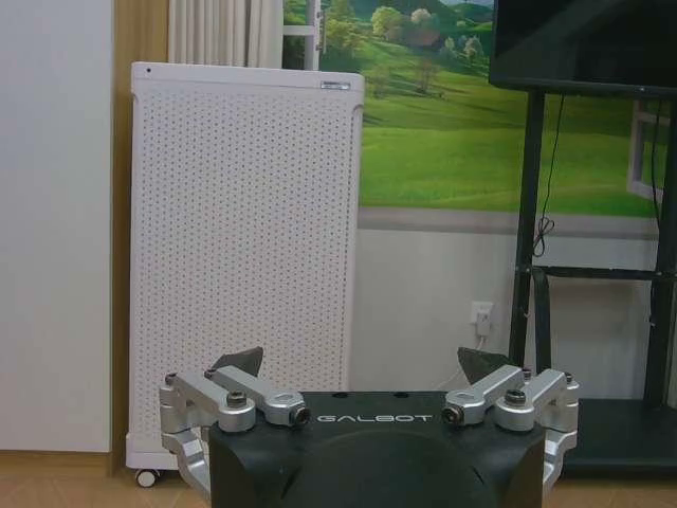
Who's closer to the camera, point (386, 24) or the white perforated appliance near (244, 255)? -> The white perforated appliance near (244, 255), I think.
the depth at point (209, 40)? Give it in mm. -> I'd say 1339 millimetres.
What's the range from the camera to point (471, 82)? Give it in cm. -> About 151.2 centimetres.
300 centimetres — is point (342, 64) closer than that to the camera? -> yes
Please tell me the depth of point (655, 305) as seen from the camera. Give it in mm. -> Maybe 1483 millimetres.
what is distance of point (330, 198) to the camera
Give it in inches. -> Its depth is about 40.0 inches.
